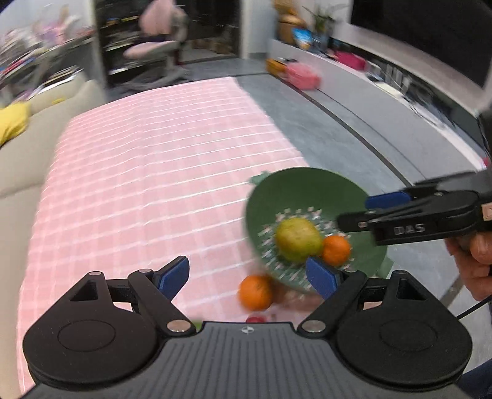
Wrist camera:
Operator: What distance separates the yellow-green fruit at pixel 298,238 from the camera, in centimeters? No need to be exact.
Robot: About 29 cm.
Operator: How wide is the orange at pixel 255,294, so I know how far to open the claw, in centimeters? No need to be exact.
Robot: About 4 cm.
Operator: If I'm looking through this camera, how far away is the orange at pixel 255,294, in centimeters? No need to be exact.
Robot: About 26 cm.
